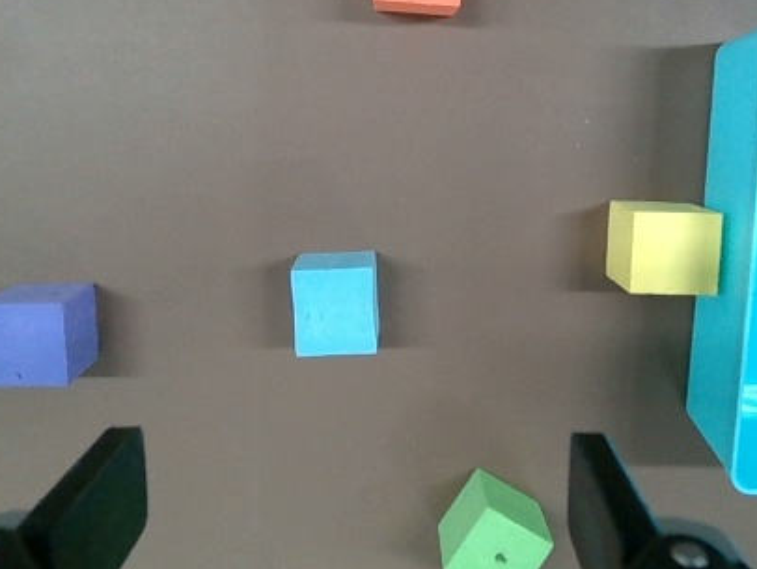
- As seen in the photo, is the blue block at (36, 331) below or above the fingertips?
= above
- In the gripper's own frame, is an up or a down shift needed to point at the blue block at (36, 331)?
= down
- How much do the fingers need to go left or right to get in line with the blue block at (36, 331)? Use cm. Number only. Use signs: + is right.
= -24.6
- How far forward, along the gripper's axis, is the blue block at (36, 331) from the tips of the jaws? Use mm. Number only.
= 329
